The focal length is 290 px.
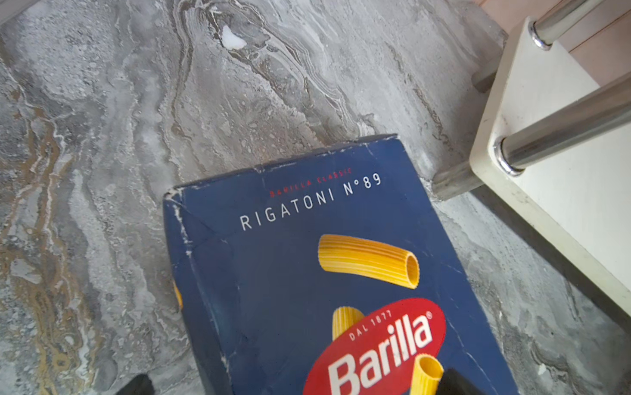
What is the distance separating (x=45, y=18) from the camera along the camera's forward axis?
0.607 ft

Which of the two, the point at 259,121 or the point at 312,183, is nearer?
the point at 312,183

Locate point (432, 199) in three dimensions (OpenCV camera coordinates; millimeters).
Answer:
(107, 3, 278)

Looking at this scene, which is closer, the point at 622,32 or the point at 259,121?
the point at 259,121

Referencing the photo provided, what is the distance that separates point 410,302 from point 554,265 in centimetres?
26.6

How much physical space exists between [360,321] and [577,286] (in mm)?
327

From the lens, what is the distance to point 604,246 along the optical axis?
25.0 cm

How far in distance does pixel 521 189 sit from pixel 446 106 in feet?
0.439

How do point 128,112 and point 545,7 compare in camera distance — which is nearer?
point 128,112

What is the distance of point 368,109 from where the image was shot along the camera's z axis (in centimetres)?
28.0

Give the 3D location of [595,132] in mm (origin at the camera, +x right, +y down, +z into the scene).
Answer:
(164, -35, 188)

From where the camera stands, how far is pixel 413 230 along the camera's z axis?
0.169 m

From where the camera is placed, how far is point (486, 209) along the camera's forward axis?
30.5cm

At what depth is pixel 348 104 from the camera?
0.272 m

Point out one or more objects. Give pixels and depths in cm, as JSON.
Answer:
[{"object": "wide blue rigatoni box", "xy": [292, 279], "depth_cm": 12.9}]

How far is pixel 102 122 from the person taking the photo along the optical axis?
179mm

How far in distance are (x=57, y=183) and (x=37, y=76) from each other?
0.066 meters

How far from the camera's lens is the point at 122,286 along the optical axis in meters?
0.155
